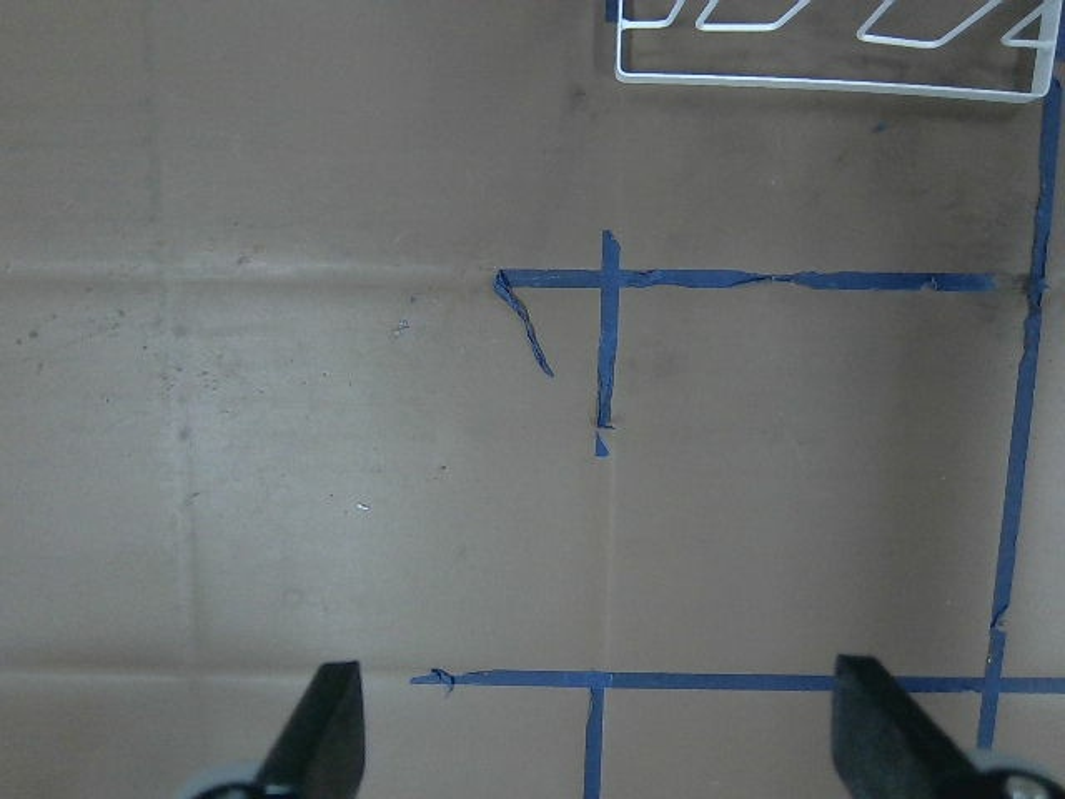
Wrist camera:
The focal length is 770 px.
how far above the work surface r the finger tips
approx. 29.0 cm
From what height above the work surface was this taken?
approx. 44.0 cm
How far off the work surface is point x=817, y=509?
approx. 0.0 cm
